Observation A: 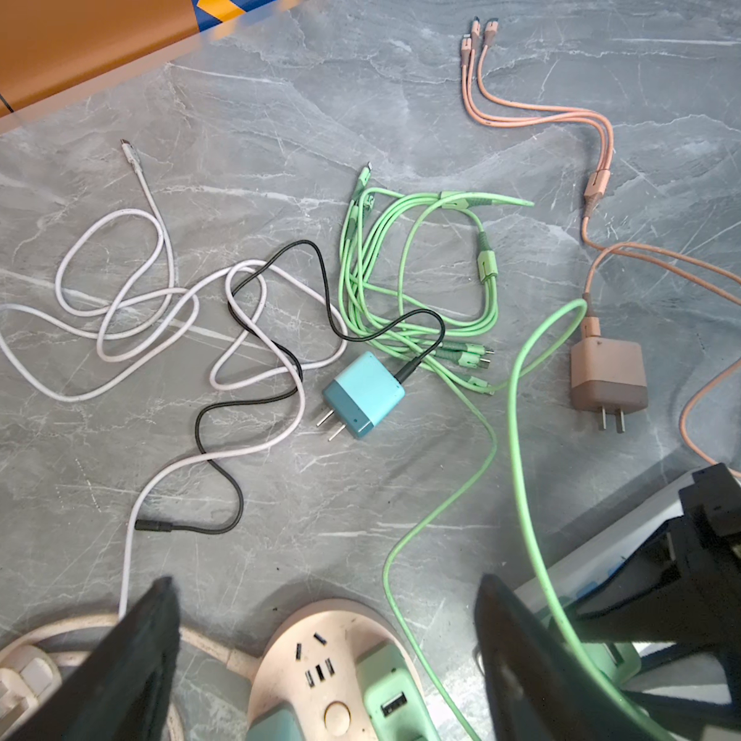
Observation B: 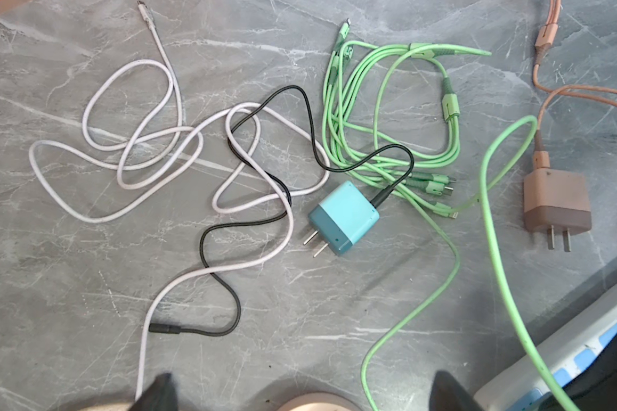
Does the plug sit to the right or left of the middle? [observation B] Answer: Right
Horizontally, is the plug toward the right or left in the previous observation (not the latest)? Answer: Right
